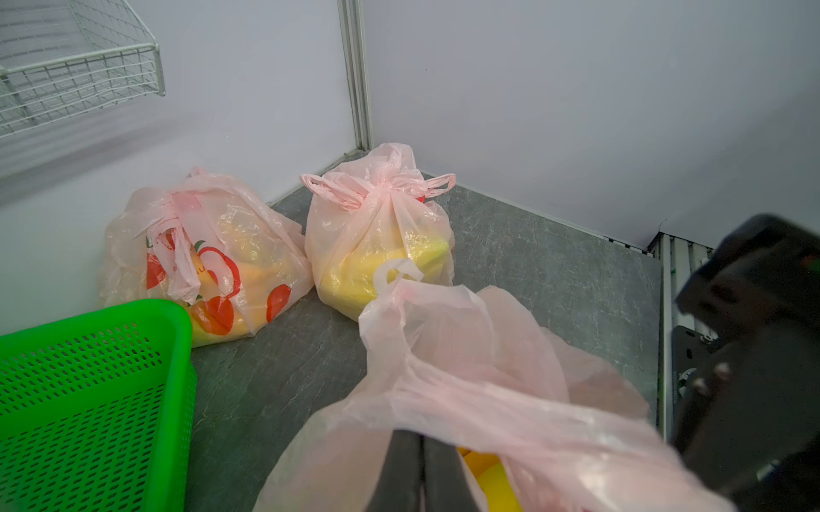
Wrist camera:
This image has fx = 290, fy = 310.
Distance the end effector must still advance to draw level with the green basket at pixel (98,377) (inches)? Around 6.8 in forward.
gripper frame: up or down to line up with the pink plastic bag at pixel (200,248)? Move the gripper down.
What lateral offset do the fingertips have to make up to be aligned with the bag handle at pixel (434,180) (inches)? 1.4 in to the right.
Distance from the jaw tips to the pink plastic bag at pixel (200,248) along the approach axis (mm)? 250 mm along the approach axis.
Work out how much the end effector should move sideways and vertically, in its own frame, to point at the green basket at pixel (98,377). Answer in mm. You'd move 363 mm to the left and 182 mm down.
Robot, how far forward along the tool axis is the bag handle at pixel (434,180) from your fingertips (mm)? Around 416 mm forward.
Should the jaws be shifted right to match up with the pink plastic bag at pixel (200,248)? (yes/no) No
